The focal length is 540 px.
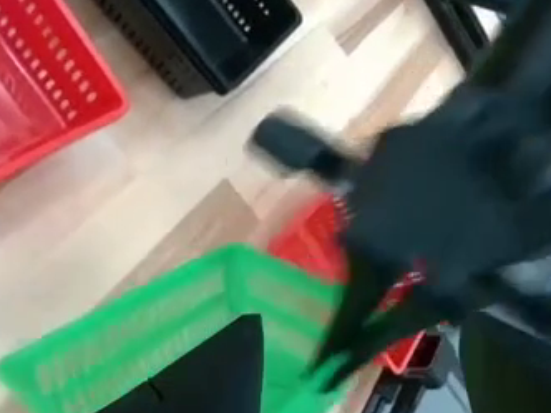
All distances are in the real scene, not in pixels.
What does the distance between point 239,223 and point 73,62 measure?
0.170 metres

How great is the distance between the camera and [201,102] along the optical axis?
44.0 cm

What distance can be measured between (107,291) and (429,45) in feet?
1.767

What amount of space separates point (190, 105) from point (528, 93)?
28.9 cm

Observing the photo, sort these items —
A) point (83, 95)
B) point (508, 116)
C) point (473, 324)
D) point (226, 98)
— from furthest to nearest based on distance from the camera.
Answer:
point (226, 98) → point (83, 95) → point (508, 116) → point (473, 324)

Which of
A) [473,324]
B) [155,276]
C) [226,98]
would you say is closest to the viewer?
[473,324]

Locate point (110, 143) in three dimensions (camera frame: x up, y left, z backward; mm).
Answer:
(43, 113, -381)

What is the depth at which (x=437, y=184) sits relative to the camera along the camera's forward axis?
17.8cm

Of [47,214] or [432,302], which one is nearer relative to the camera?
[432,302]

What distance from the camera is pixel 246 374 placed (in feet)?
0.281

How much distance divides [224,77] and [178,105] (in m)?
0.067

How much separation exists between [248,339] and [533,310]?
0.494ft

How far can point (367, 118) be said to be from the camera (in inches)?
22.76

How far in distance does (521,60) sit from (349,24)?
0.429m

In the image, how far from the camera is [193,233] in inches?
15.90

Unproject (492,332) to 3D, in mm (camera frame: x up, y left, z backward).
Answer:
(-22, -38, -90)

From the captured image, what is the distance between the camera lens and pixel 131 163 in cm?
38.7

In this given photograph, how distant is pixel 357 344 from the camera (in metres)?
0.236

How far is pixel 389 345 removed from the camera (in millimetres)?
233

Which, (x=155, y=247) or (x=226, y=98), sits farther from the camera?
(x=226, y=98)

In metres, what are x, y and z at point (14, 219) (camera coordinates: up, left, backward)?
(-0.008, 0.154, -0.328)

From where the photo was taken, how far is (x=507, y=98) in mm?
197

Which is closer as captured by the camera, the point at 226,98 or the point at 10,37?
the point at 10,37
